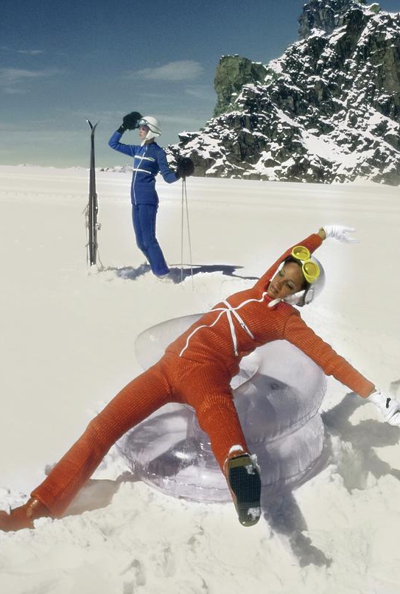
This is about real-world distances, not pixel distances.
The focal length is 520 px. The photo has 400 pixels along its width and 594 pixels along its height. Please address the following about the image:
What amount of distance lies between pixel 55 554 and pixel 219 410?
0.92 meters

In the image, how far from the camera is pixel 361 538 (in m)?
2.38

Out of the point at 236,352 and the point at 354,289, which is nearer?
the point at 236,352

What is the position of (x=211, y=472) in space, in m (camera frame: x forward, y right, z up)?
(2.61, 0.06, -0.88)

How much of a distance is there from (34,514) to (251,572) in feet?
3.22

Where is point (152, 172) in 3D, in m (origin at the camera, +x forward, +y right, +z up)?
(6.35, -0.58, 1.55)

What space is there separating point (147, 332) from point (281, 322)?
98 cm

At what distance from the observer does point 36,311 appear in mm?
5277

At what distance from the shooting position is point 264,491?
8.59ft

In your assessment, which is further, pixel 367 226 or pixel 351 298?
pixel 367 226

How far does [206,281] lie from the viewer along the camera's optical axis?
6.45 m

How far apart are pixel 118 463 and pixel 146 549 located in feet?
2.40

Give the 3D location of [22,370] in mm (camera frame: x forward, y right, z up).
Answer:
(4003, -1380, -569)

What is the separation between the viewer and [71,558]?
2.17 m

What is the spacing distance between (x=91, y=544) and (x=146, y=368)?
3.75ft

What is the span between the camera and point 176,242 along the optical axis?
9.85 m

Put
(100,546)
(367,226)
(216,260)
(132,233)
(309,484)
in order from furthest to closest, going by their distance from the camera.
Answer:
(367,226)
(132,233)
(216,260)
(309,484)
(100,546)

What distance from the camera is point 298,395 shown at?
9.42 feet

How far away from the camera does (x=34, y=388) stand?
3.75m

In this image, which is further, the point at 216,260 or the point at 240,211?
the point at 240,211

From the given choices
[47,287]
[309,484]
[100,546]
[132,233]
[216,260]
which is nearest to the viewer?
[100,546]

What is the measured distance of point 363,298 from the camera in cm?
622

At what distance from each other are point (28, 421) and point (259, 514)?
1856 millimetres
